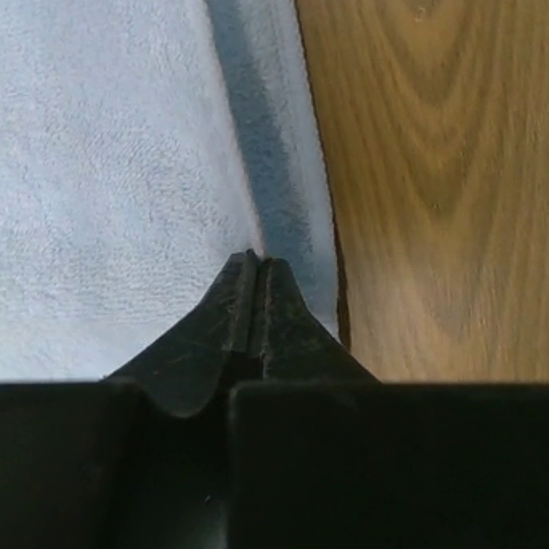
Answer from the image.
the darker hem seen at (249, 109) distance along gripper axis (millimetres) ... 36
